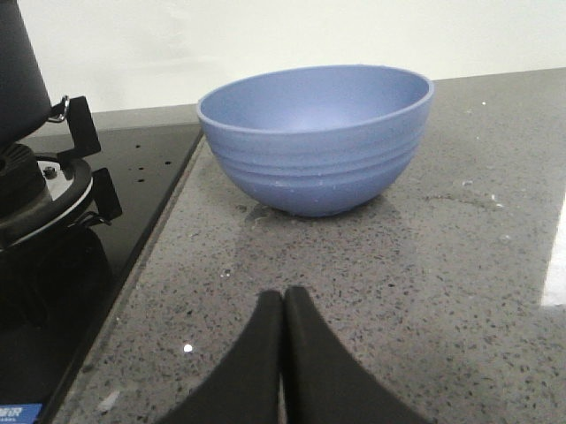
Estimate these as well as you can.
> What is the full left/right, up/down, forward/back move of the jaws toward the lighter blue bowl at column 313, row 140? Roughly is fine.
1 in right, 1 in up, 5 in forward
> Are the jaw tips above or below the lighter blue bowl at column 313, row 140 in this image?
below
